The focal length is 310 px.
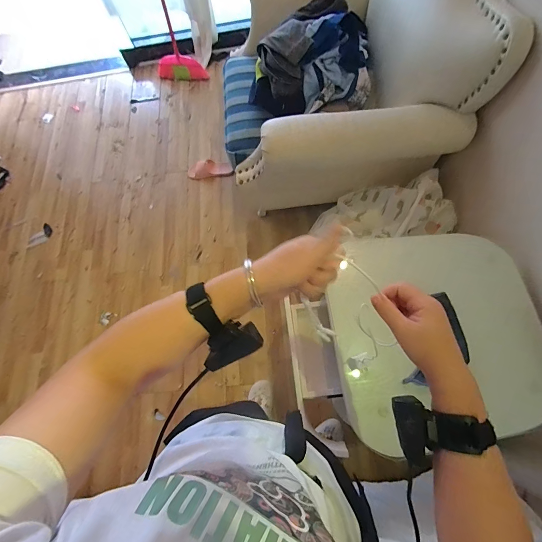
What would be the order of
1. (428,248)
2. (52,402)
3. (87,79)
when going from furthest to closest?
1. (87,79)
2. (428,248)
3. (52,402)

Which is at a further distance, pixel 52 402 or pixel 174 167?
pixel 174 167

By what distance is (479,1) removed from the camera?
2.752ft

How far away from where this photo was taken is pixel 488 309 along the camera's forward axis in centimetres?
80.0

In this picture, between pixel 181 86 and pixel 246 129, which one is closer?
pixel 246 129

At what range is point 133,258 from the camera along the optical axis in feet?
5.403

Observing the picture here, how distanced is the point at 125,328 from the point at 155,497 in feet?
0.560

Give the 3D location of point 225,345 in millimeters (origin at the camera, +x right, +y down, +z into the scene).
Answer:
(-52, 86, 356)

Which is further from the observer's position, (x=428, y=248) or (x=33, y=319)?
(x=33, y=319)

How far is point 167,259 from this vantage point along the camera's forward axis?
163.3 centimetres

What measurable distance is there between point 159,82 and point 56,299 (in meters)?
1.487

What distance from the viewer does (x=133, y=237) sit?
1704 mm

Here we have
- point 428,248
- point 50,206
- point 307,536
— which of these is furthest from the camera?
point 50,206

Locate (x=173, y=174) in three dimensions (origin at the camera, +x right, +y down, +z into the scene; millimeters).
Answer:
(-571, -565, 1810)

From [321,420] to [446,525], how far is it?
1045 millimetres

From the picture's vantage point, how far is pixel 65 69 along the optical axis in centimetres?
211.5

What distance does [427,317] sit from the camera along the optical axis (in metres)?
0.355

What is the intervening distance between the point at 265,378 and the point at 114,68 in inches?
88.61

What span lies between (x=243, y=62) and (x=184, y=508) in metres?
1.645

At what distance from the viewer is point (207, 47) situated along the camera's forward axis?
1.931m

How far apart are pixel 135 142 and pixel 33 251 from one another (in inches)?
33.68

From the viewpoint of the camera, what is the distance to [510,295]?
31.44 inches

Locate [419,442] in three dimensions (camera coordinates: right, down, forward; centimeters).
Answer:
(16.6, 19.1, 34.4)
